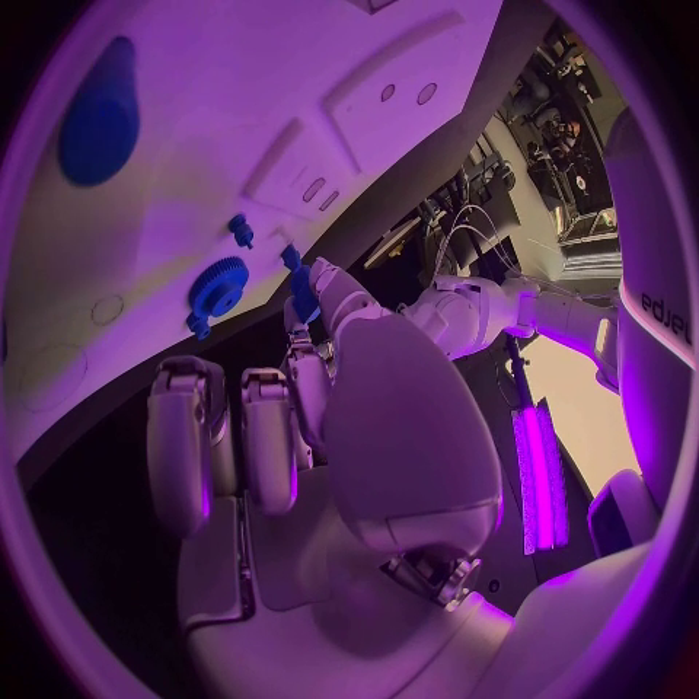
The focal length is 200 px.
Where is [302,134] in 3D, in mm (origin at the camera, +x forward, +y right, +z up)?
(87, -25, 100)

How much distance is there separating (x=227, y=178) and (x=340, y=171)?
0.333 ft

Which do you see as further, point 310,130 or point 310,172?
point 310,172

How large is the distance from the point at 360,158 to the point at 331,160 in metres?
0.034

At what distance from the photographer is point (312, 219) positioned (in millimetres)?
189

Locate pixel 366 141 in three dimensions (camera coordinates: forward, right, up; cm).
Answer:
(12.7, 1.8, 13.6)

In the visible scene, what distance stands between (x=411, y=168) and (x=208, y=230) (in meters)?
0.300

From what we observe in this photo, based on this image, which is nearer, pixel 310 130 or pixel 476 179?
pixel 310 130

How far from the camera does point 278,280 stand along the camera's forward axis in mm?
288

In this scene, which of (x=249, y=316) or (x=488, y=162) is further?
(x=488, y=162)

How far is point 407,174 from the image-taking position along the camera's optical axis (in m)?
0.266

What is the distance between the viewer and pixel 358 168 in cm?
16.0

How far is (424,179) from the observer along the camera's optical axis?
0.343 metres

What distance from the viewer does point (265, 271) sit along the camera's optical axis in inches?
8.95

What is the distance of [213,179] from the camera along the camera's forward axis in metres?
0.077

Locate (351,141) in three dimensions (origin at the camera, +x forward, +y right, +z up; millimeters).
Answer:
(116, 5, 125)

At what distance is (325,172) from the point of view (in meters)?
0.135

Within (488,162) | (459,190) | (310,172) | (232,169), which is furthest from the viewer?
(488,162)

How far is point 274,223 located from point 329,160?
0.067 m

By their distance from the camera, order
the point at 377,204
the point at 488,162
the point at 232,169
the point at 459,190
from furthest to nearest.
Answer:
the point at 488,162, the point at 459,190, the point at 377,204, the point at 232,169

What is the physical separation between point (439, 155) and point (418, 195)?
17.3cm

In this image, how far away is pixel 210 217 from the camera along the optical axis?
97 mm

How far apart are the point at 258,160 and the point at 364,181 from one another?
0.147 meters
